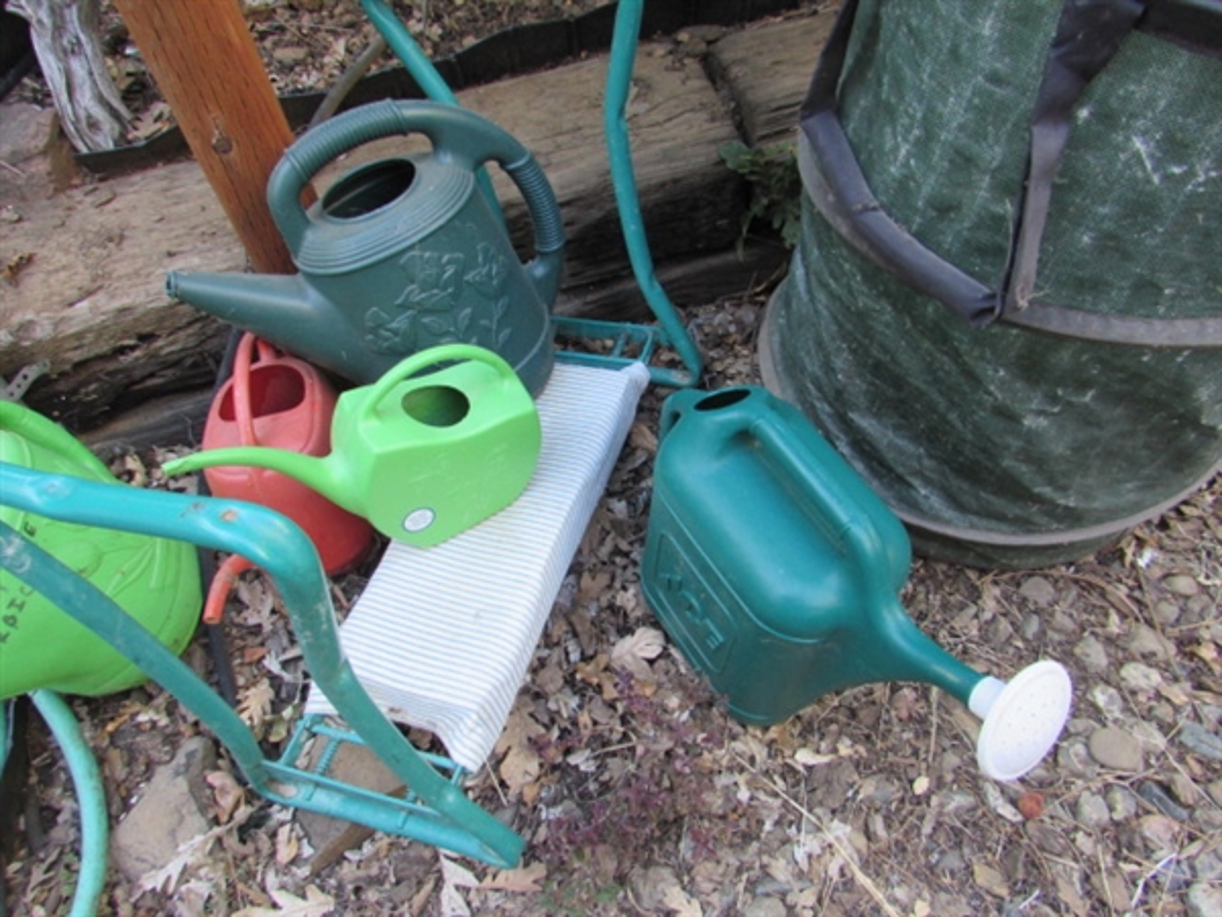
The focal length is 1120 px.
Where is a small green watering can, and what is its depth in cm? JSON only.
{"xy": [805, 577], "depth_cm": 86.4}
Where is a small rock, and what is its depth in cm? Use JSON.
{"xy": [165, 812], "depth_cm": 100.9}
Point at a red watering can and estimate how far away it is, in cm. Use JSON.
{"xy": [292, 428], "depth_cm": 103.9}
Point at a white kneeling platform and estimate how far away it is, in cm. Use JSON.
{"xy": [489, 579], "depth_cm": 101.6}
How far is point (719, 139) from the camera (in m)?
1.249
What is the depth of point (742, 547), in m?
0.890
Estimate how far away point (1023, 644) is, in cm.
110.4
